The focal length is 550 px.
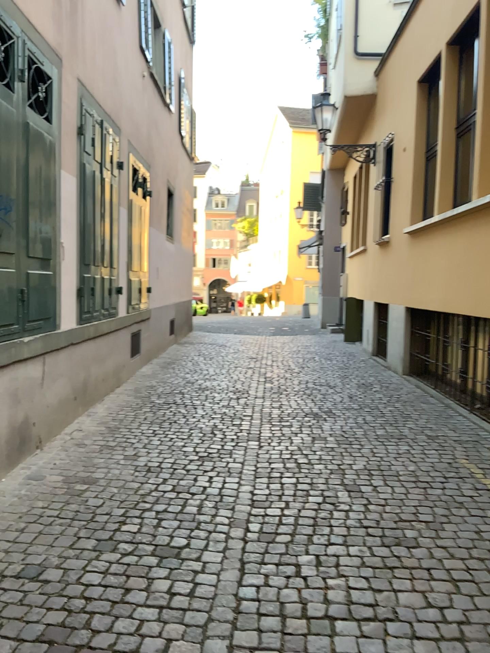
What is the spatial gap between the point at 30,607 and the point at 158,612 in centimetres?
51

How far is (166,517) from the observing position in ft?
10.1

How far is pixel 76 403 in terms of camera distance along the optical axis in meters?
4.89

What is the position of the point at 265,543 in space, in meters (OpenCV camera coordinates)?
(0.11, 1.14, 2.79)

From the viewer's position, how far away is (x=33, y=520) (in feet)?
9.78

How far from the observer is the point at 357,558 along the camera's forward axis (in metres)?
2.62

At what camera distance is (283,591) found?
7.69 ft

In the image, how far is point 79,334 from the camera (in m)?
4.95

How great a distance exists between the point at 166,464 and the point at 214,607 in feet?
5.68

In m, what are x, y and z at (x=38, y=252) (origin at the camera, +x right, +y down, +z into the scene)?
(-1.51, -0.49, 4.02)

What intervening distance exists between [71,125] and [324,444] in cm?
347

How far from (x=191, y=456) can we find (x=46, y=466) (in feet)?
3.36

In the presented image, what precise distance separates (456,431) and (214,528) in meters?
2.64

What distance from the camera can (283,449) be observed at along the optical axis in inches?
169

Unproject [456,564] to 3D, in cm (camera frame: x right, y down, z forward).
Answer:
(100, 115, 257)

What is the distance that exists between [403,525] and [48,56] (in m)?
4.13

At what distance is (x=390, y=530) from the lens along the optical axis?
2.91 meters

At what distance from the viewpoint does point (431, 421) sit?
4.96m
